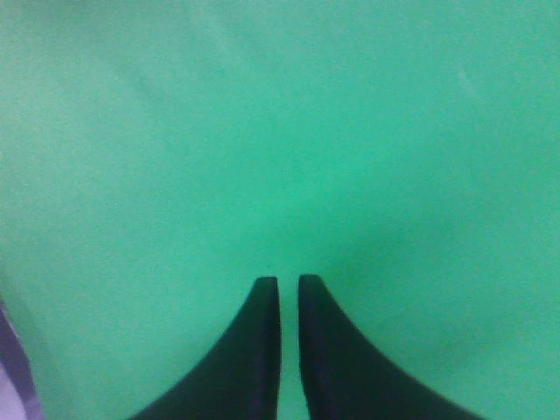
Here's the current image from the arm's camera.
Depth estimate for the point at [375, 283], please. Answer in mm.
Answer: roughly 230mm
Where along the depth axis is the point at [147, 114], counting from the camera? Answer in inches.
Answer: roughly 8.4in
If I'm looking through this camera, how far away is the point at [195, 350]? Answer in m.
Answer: roughly 0.225m
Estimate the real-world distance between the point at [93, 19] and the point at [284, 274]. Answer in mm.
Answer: roughly 155mm
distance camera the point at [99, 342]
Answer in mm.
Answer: roughly 221mm
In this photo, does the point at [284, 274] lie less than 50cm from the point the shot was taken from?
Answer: yes
